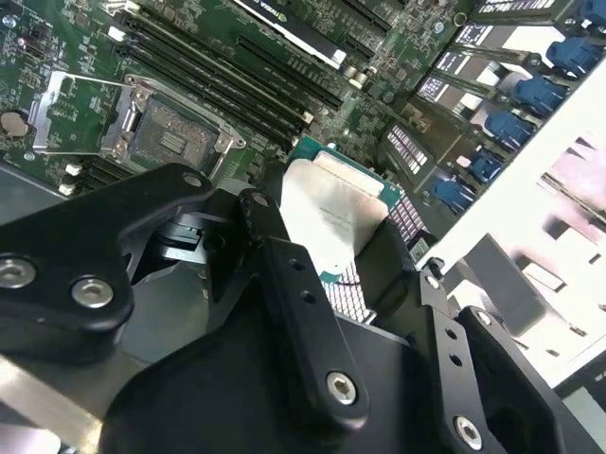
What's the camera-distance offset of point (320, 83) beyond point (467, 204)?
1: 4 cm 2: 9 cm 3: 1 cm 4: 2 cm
2
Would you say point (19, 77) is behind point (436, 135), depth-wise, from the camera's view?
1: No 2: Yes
2
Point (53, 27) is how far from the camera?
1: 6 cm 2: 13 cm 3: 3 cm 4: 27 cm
4
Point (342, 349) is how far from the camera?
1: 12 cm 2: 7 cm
2
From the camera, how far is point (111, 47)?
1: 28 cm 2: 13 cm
1
